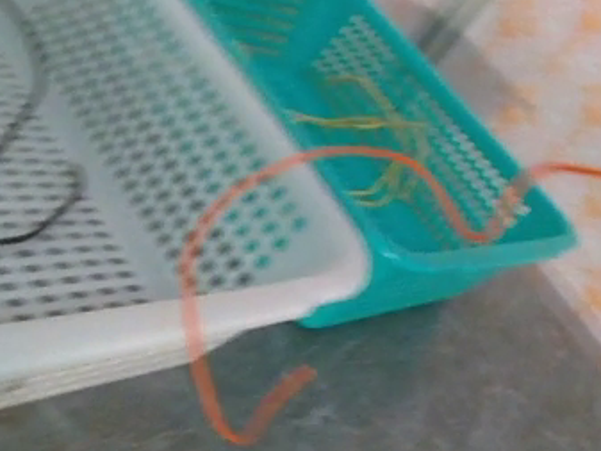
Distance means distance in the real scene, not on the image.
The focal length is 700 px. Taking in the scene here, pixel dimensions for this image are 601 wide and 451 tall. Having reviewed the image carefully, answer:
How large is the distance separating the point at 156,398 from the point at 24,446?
0.221 ft

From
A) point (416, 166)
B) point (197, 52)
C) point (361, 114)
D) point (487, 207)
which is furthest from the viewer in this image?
point (361, 114)

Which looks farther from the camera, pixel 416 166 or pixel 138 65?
pixel 416 166

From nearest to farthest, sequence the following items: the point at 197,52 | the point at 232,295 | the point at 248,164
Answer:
the point at 232,295 < the point at 248,164 < the point at 197,52

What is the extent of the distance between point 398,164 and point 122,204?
11.04 inches

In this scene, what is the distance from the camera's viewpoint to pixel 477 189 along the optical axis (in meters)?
0.57

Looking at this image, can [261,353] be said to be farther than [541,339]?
No

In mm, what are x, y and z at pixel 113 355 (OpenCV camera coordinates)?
(-56, 39, 215)

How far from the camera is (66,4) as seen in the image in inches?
17.97

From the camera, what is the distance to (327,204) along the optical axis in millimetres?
347

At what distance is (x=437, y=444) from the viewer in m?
0.43

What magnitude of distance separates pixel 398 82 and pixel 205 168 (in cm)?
29.3

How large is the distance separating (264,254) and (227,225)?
0.095 ft

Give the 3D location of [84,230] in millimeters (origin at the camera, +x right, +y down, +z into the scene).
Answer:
(-115, 3, 390)

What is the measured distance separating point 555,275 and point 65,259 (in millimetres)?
530

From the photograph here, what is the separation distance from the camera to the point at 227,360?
0.39m

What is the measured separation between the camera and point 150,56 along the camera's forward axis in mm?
416

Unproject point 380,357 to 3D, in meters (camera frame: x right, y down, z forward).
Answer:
(0.054, 0.088, 0.463)

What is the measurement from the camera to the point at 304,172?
0.36 metres

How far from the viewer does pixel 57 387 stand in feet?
0.96

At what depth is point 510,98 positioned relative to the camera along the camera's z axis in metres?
0.76

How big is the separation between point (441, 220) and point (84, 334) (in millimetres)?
422

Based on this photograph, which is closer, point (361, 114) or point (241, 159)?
point (241, 159)
